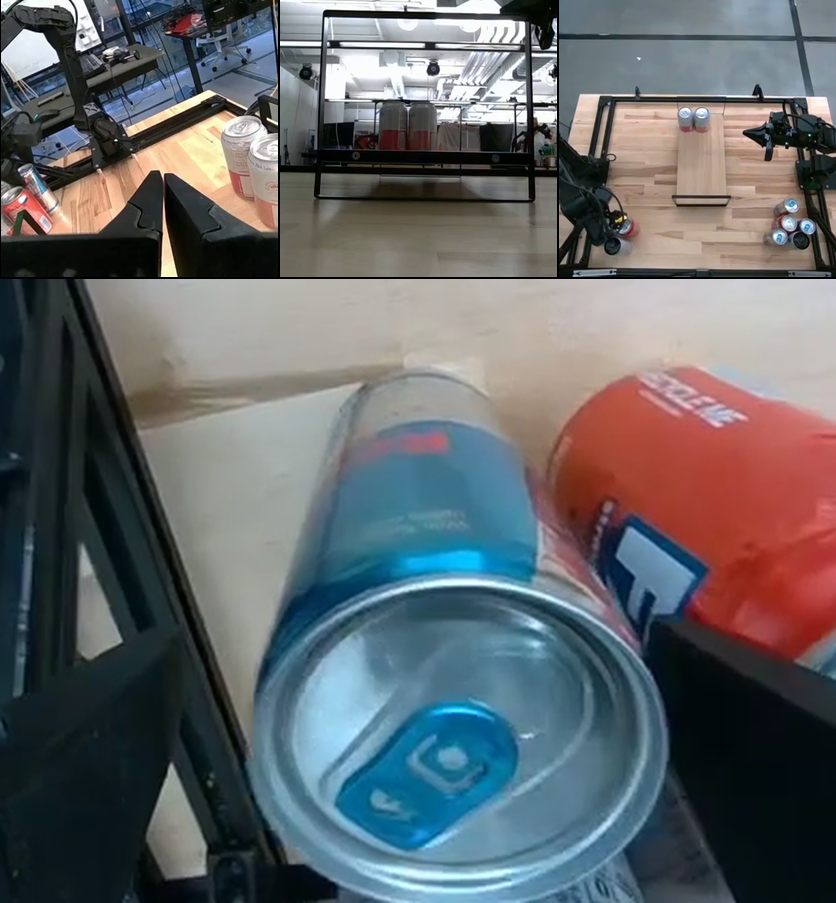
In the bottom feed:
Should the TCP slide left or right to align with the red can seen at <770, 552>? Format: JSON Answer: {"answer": "right"}
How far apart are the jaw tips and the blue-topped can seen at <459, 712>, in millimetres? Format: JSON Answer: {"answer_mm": 16}
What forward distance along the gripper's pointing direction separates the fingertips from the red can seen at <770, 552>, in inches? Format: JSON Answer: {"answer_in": 0.4}
